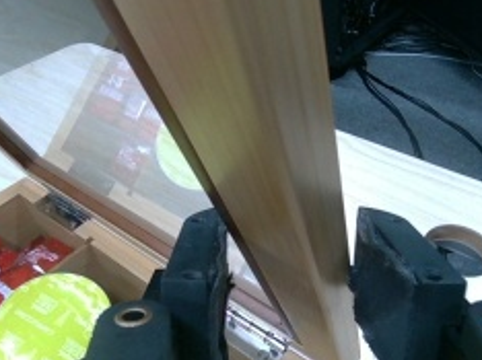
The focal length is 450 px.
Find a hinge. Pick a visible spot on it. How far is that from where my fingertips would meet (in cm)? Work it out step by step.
Where the fingertips would meet: pixel (288, 239), depth ≈ 11.2 cm
Hinge: pixel (258, 340), depth ≈ 19.5 cm
Forward = object depth − fingertip depth = 19.5 − 11.2 = 8.3 cm
Right of the fingertips ≈ -0.6 cm
Down from the fingertips ≈ 4.9 cm
Straight-line distance = √(forward² + right² + down²) = √(8.3² + (-0.6)² + 4.9²) = 9.7 cm
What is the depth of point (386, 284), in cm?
8.0
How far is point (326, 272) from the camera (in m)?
0.093
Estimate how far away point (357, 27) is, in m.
1.798
